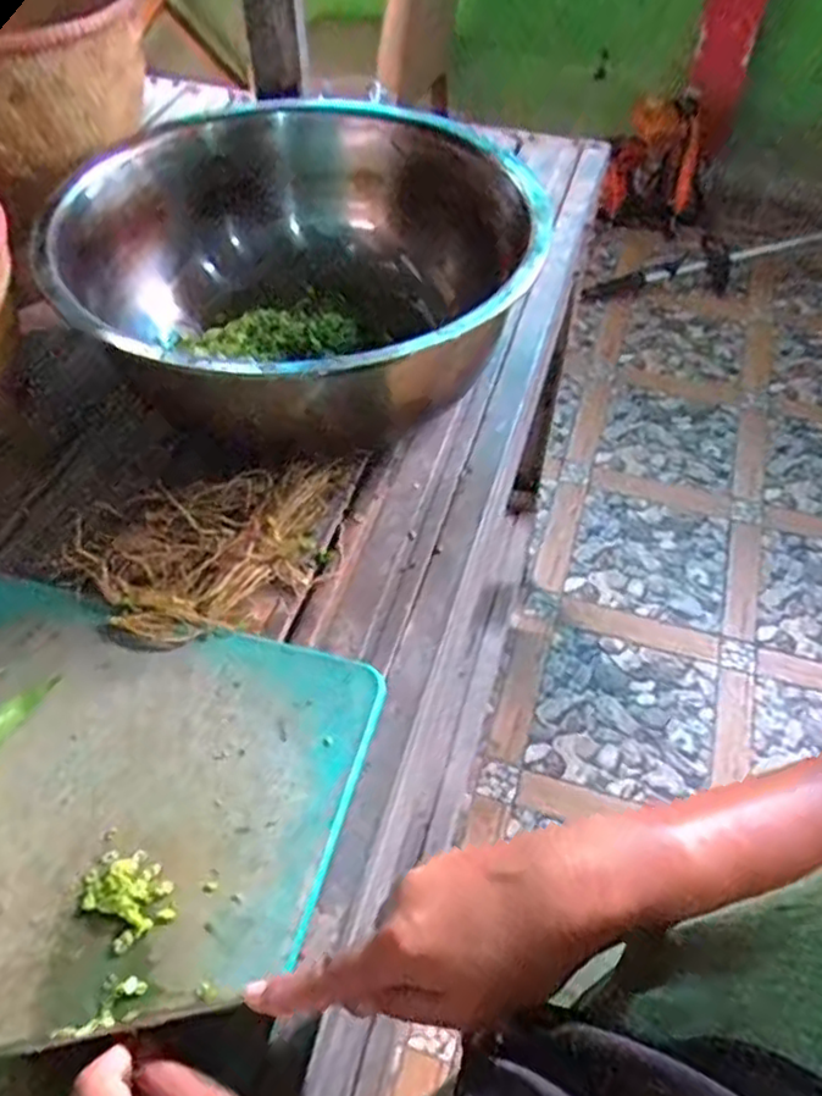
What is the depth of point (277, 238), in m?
0.57
